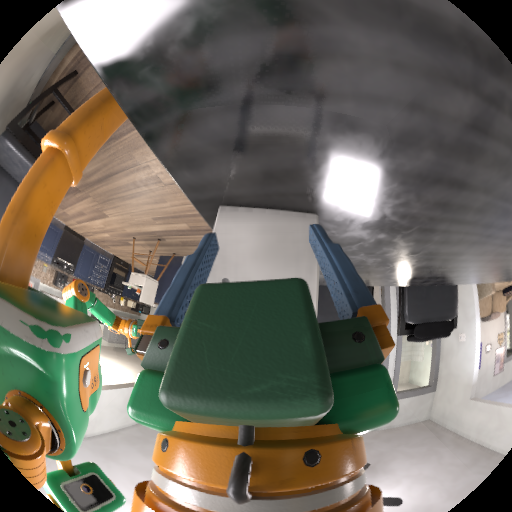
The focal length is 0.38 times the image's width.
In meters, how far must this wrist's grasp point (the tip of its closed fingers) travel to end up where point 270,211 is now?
0.063

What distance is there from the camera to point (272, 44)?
6.3 cm

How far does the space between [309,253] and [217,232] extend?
103 mm

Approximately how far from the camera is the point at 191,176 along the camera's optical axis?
0.184 meters

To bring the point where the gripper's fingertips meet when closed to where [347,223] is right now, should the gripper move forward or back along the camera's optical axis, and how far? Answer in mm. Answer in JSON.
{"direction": "forward", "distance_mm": 56}

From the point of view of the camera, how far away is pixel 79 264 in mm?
2859

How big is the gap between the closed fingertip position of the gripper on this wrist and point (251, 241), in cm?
3.9

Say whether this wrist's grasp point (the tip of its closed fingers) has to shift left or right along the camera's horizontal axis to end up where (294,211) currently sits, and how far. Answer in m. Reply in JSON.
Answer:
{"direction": "right", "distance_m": 0.039}

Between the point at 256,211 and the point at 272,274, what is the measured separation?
7.8 centimetres

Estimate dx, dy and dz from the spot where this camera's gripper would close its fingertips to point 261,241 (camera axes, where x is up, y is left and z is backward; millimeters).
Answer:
(-2, 0, -37)

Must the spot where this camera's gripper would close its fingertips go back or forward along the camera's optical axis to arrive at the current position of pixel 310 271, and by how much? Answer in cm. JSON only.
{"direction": "forward", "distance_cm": 2.2}

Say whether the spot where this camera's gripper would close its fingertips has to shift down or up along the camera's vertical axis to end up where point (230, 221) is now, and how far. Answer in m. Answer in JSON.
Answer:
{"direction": "up", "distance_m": 0.022}

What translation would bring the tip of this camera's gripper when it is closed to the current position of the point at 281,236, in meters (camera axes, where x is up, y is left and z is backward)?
(0.004, -0.021, -0.038)

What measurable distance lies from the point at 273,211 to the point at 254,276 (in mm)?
81

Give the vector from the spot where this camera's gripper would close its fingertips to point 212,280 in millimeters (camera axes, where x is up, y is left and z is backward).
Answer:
(-42, 50, -22)

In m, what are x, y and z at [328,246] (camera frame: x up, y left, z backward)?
(0.006, -0.049, -0.123)

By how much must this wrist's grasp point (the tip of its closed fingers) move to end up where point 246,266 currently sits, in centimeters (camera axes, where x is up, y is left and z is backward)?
(-2.8, 1.6, -2.7)

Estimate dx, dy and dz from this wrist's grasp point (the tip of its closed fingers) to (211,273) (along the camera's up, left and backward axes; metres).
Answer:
(-0.035, 0.051, -0.025)

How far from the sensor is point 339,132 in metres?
0.116

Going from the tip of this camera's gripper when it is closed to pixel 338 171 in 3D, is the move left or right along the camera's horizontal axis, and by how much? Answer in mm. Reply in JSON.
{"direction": "right", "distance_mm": 69}
